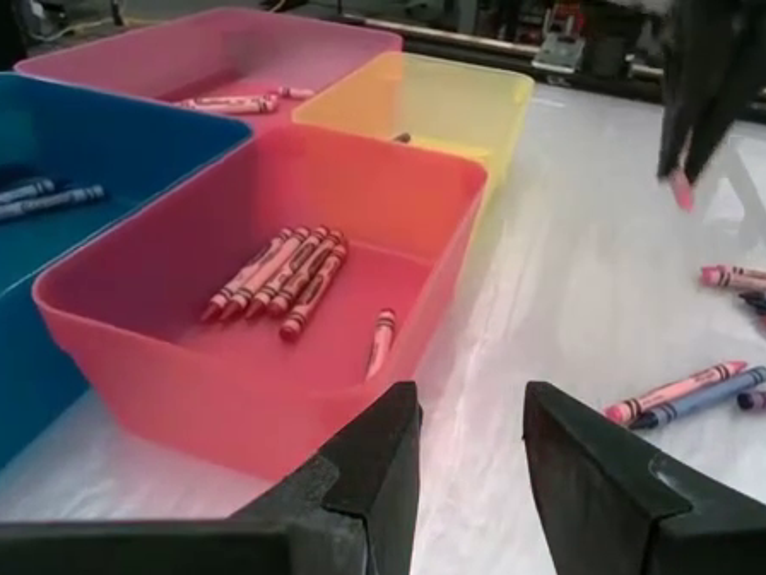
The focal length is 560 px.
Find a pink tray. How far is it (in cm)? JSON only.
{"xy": [241, 396], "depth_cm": 17.3}
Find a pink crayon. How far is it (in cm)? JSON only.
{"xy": [630, 408], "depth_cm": 24.9}
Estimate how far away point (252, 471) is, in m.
0.209
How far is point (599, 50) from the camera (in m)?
0.648
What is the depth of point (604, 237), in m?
0.390
